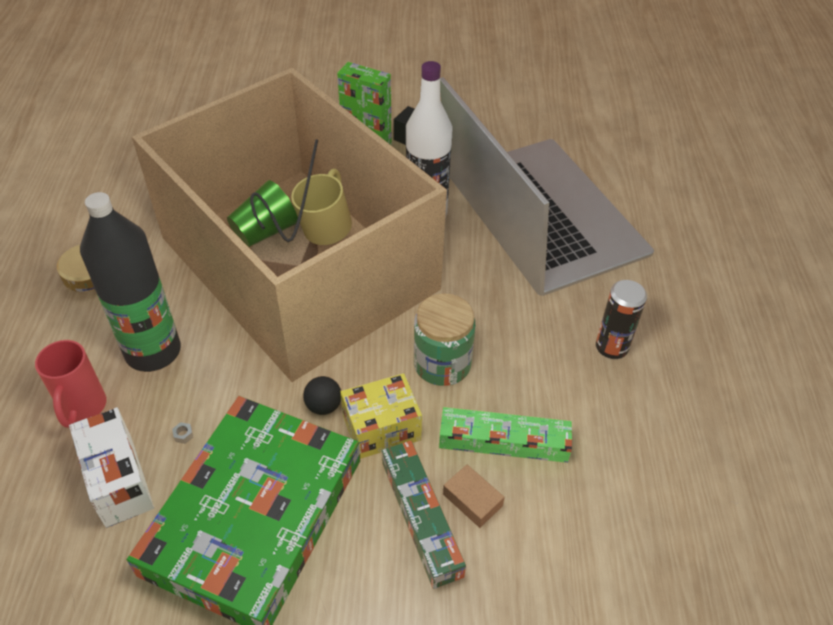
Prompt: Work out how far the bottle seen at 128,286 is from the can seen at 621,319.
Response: about 0.70m

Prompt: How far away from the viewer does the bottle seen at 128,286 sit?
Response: about 1.13m

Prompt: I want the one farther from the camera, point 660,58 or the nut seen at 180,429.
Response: point 660,58

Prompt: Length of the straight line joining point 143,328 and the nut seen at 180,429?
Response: about 0.15m

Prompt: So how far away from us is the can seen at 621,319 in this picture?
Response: about 1.22m

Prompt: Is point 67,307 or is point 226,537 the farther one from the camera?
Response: point 67,307

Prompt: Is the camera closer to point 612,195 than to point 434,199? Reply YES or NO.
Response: NO

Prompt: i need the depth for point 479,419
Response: about 1.18m

